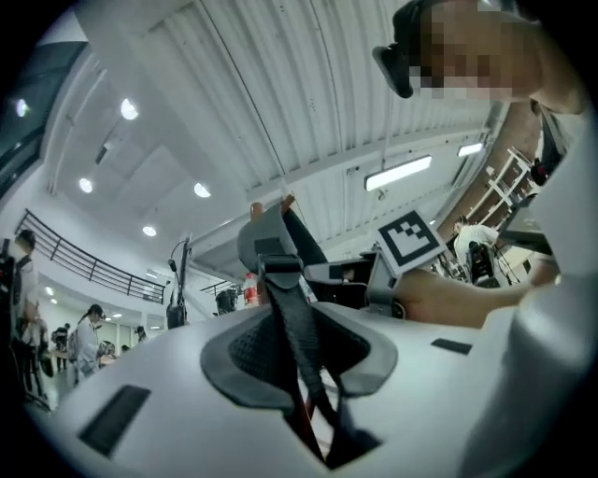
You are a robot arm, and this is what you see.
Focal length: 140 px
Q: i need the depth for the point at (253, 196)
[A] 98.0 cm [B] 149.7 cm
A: B
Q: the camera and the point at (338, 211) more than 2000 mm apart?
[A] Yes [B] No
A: A
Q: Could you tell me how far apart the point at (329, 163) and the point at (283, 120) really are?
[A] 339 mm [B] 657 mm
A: B
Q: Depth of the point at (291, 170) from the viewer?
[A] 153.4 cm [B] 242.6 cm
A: A
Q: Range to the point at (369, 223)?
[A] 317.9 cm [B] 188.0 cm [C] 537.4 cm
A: A
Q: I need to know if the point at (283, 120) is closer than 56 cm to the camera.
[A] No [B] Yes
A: A
